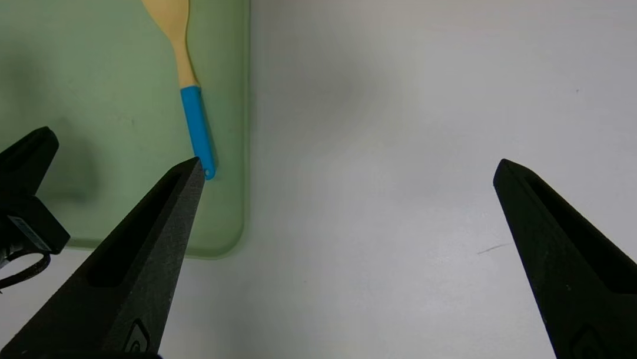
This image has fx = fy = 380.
- From this vantage point, how far off is the spot at pixel (494, 249)? (in inches)
- The camera is 11.9 in from the spot at pixel (494, 249).
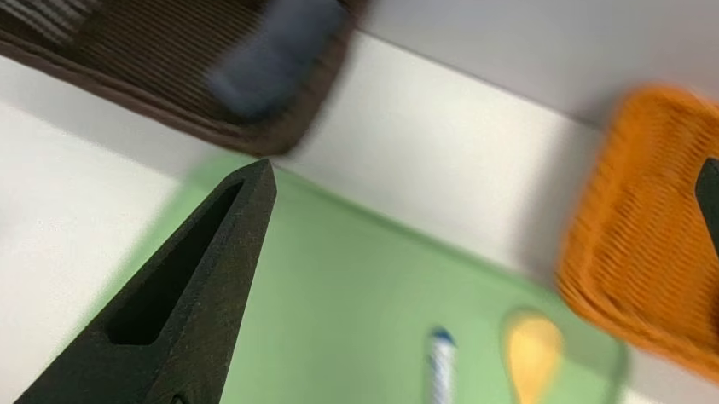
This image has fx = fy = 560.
- From this vantage point, how far off is the orange basket located at (653, 231)? (in inches)
- The camera is 17.1 in from the orange basket located at (653, 231).
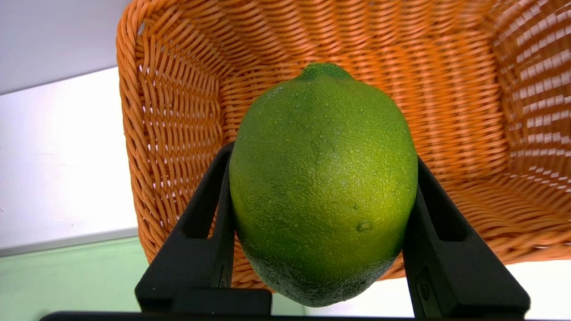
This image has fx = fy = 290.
- From this vantage point, how far off is the green lime located at (323, 187)? (in inches)
- The camera is 3.0 in from the green lime located at (323, 187).
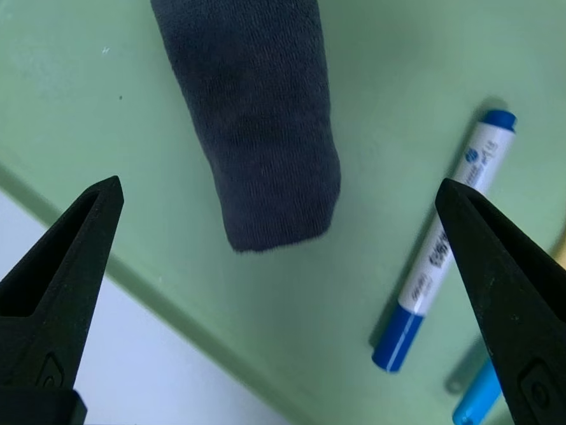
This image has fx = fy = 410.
- From this vantage point, how far off is the blue cap located at (398, 339)? (in inches)
- The camera is 9.0 in from the blue cap located at (398, 339).
